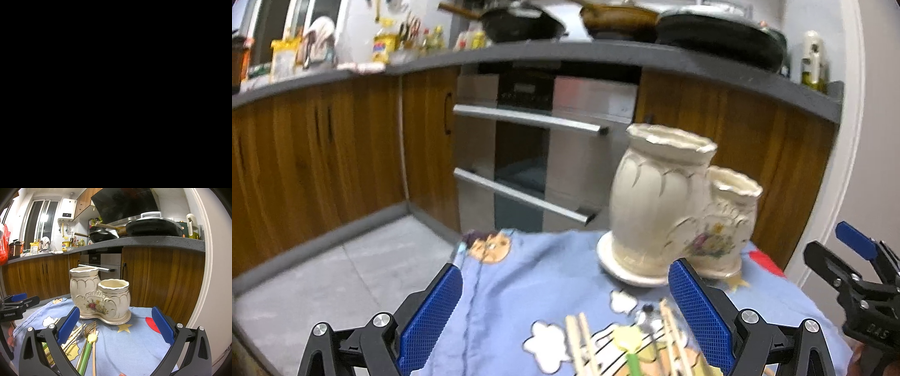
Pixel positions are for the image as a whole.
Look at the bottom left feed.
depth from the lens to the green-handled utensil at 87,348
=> approximately 14.6 cm
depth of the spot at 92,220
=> approximately 129.8 cm
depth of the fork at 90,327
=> approximately 21.2 cm
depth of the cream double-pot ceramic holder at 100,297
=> approximately 21.2 cm
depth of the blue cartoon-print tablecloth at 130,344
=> approximately 17.0 cm
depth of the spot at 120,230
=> approximately 66.5 cm
